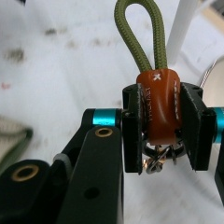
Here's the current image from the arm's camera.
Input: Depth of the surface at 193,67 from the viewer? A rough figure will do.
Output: 11in.
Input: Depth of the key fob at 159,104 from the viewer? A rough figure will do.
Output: 4in.
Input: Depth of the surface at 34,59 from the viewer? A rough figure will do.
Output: 12in.
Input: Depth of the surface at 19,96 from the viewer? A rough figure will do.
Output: 10in.
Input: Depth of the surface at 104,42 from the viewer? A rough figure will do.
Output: 13in.
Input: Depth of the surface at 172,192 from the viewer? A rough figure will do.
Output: 8in.
